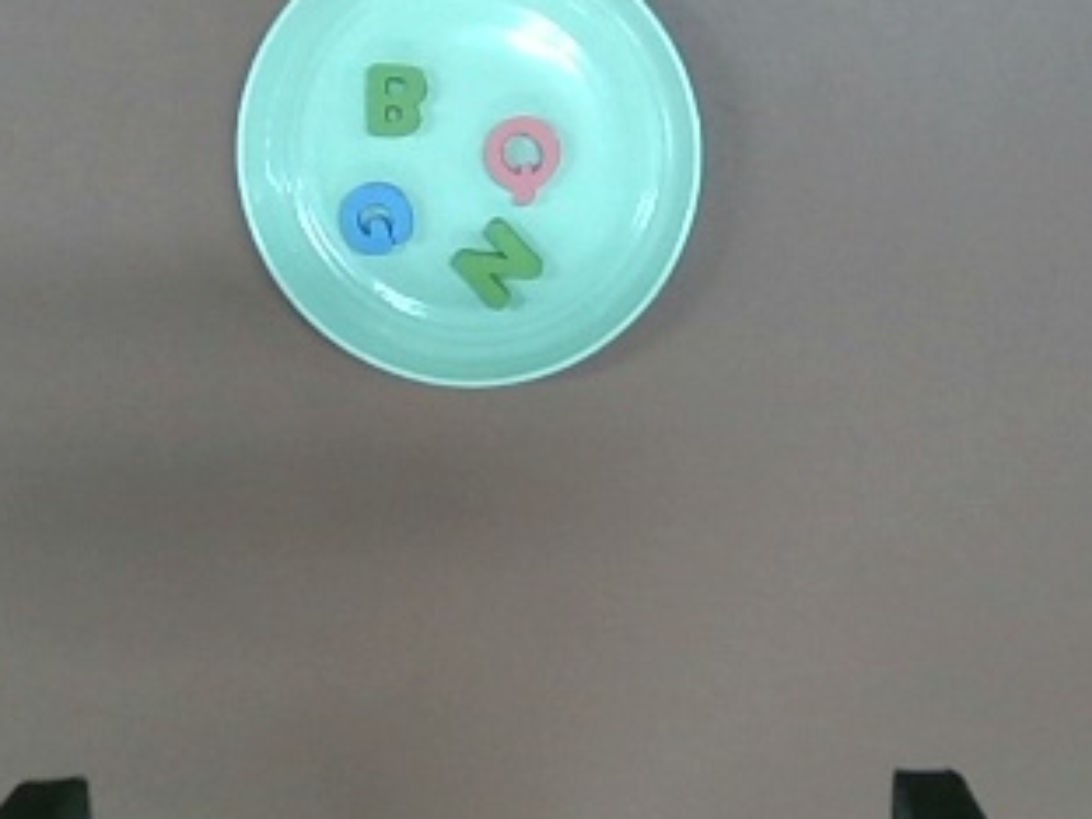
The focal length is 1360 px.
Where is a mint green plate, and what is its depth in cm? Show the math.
Position in the image: (470, 113)
Edge pixels: (239, 154), (698, 154)
Apparent span = 698 - 239 = 459 px
Actual span: about 19.6 cm
Depth = focal length * actual span / apparent span = 1360 * 19.6 / 459 = 58.1 cm
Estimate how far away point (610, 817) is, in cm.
65.3
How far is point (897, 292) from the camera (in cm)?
60.6
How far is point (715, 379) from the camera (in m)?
0.615
